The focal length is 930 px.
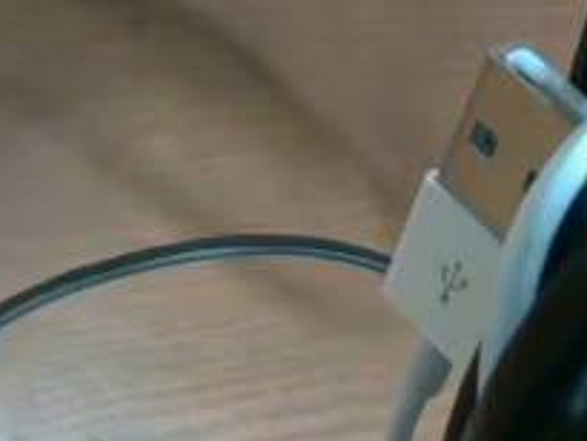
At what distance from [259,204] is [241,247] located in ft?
0.049

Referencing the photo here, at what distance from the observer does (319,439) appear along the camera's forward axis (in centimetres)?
31.3

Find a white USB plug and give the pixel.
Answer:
(485,199)

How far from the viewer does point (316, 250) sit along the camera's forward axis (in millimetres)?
317

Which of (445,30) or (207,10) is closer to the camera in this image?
(207,10)

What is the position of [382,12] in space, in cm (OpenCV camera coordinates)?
(3.2, -7.2, 33.0)

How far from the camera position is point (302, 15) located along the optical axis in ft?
1.051

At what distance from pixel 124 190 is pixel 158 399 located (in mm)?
64

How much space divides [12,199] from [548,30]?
0.653 ft

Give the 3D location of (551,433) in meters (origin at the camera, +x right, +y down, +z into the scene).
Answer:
(0.022, 0.018, 0.076)

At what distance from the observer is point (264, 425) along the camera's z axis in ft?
1.008

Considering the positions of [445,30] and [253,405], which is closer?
[253,405]

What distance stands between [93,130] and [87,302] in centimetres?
5.1

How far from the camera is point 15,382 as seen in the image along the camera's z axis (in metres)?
0.284

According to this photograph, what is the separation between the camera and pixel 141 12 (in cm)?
30.3

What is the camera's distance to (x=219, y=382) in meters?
0.303

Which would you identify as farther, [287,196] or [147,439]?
[287,196]

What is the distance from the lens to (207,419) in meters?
0.301
